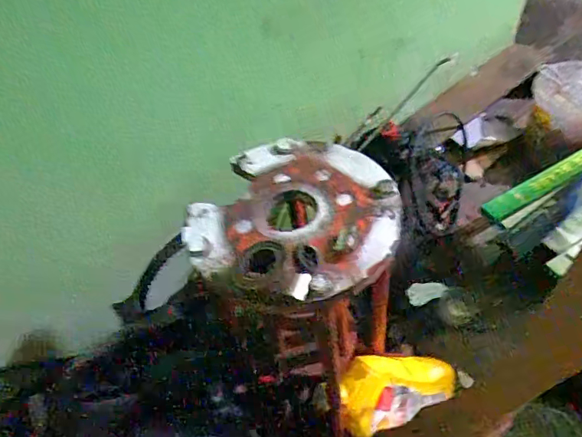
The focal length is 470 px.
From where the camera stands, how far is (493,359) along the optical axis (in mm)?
811

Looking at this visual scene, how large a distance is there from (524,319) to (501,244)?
13.6cm

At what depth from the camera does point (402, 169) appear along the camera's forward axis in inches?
39.90

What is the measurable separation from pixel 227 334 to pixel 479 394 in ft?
1.529

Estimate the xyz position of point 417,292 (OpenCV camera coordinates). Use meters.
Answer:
(0.246, 0.143, 0.908)

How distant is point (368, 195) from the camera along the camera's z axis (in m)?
0.449

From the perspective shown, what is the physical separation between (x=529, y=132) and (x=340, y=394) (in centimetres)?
82.7

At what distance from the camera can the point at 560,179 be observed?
0.895m

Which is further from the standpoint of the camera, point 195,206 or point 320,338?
point 320,338

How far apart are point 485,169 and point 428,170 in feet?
0.565

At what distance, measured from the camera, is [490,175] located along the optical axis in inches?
44.28

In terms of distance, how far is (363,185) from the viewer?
459 millimetres

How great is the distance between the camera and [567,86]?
107.4 centimetres

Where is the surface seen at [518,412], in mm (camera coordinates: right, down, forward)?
(374, 319, 772)

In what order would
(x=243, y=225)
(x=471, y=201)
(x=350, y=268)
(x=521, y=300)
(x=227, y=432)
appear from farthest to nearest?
1. (x=471, y=201)
2. (x=521, y=300)
3. (x=227, y=432)
4. (x=243, y=225)
5. (x=350, y=268)

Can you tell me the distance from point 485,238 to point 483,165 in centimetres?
32.3

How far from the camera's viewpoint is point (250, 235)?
0.432 m

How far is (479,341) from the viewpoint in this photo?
0.831 metres

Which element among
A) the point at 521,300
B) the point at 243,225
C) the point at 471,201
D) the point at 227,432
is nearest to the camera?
the point at 243,225

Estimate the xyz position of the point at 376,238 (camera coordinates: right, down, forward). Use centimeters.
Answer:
(7.6, 1.8, 41.8)

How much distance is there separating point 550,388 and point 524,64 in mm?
847

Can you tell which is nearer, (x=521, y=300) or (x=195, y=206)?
(x=195, y=206)

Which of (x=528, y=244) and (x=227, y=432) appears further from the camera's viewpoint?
(x=528, y=244)
